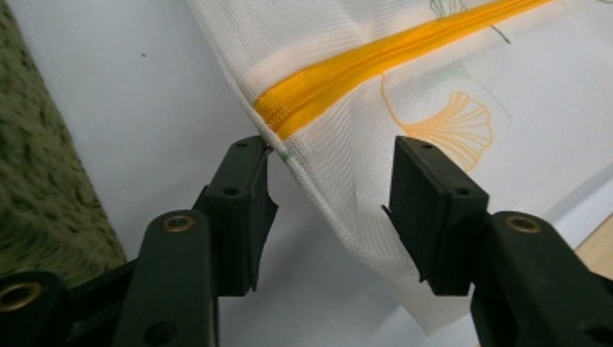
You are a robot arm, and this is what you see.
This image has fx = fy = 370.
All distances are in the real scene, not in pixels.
dist the spot at pixel <309, 346> to the spot at pixel <603, 146>? Around 18 centimetres, point to point.
The spot at pixel <309, 346> is how far from the camera? About 13 centimetres.
How far does the camera sit from the spot at pixel <457, 104>? Approximately 17 centimetres.
How far is the spot at pixel <603, 146> from where the picture was taken? Somewhere near 19 centimetres.
Is the distance from the camera to the spot at pixel <2, 47> greater than the distance to the spot at pixel <371, 71>? True or false? false
how far away is the spot at pixel <104, 287> from the camera in this shot About 7 centimetres.
